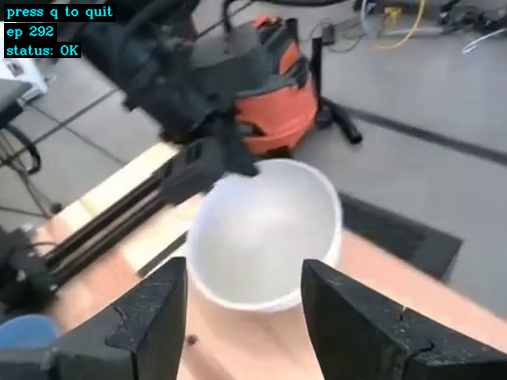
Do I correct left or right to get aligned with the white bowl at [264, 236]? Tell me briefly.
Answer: Hmm, right.
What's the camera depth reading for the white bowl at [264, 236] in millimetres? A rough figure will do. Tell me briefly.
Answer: About 426 mm from the camera.
